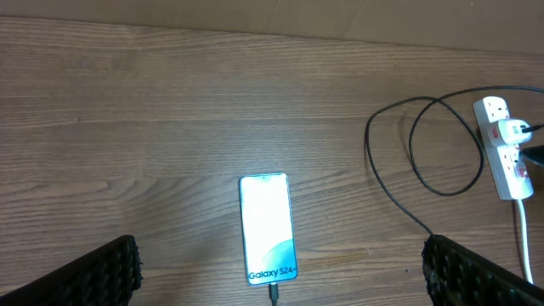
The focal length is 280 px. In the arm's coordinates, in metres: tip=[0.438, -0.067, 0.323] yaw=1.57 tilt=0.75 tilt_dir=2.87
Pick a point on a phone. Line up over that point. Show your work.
Phone: at (265, 202)
Going straight down, the gripper lands at: (216, 231)
Gap right in the picture: about 0.070 m
Gap up in the picture: about 0.043 m
Picture right, in the arm's axes = (cos(yaw), sin(yaw)) = (cos(1.57), sin(1.57)) = (0.001, 1.000)
Picture up, in the arm's axes = (-sin(yaw), cos(yaw)) = (-1.000, 0.001)
Move = gap right * picture right + gap up * picture up = 0.070 * (0.001, 1.000) + 0.043 * (-1.000, 0.001) = (-0.043, 0.070) m
Goal = tip + move = (0.438, -0.067) + (-0.043, 0.070) = (0.395, 0.003) m
Length of the move = sqrt((-0.043)^2 + 0.070^2) = 0.082 m
Lined up before the move (within 0.02 m)? 0.082 >= 0.02, so no
